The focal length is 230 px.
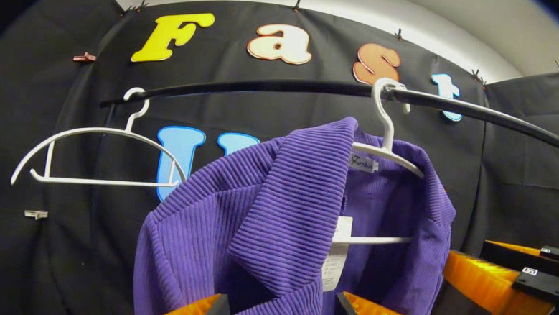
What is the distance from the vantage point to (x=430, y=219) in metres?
0.196

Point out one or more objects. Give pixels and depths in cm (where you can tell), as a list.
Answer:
- purple ribbed jacket [269, 242]: 13.3 cm
- empty white hanger [95, 155]
- black rail [292, 87]: 25.7 cm

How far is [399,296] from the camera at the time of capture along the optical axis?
0.176 m

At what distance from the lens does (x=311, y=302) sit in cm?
12.5

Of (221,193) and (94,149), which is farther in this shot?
(94,149)

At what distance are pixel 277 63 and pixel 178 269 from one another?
816 mm

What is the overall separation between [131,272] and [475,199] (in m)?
1.436

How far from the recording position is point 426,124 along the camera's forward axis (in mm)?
777

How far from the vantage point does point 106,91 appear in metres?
0.712

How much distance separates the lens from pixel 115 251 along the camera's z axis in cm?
58.9

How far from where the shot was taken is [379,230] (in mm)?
238

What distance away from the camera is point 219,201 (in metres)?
0.153

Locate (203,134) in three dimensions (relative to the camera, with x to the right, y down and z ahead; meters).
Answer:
(-0.238, -0.088, 0.693)

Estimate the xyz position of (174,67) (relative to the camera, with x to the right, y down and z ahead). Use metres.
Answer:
(-0.394, -0.402, 0.750)

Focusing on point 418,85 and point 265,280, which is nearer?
point 265,280

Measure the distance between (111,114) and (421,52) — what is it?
1.286 metres

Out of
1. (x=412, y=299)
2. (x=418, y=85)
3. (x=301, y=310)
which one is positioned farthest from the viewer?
(x=418, y=85)

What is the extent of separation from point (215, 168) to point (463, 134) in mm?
1087
